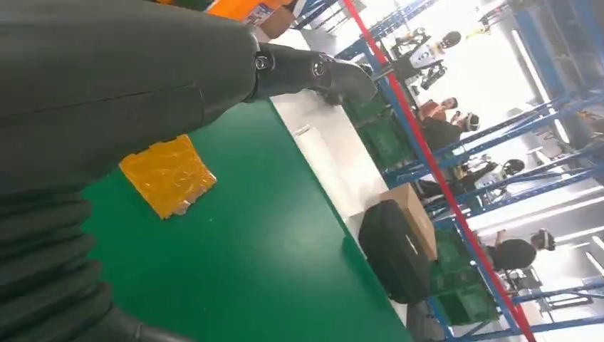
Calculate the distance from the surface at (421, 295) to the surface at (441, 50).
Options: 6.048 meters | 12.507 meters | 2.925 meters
2.925 meters
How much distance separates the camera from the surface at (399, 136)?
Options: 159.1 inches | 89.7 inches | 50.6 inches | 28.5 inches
89.7 inches
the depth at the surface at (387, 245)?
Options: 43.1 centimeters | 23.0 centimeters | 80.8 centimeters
80.8 centimeters
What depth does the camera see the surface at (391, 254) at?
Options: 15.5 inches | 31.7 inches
31.7 inches
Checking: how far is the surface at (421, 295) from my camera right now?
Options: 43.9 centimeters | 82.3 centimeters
82.3 centimeters
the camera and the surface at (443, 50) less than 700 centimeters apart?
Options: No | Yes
Yes
